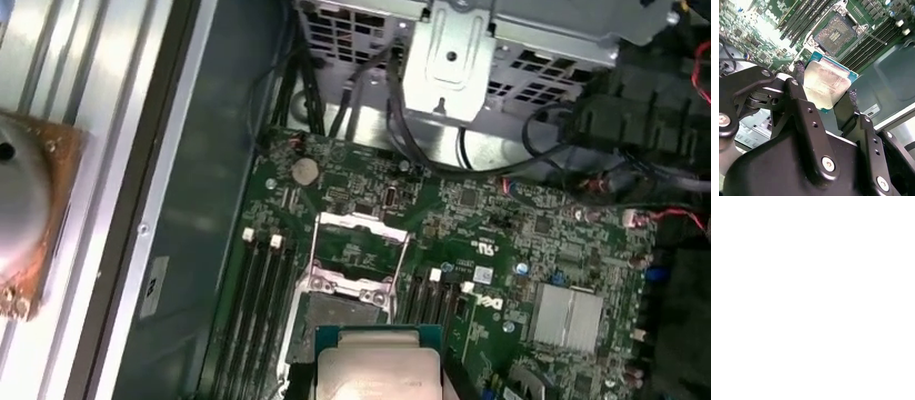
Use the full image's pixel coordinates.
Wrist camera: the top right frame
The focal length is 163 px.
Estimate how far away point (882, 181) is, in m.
0.068
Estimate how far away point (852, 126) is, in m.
0.121
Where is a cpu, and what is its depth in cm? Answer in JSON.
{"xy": [826, 83], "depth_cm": 14.3}
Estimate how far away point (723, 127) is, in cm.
5.9
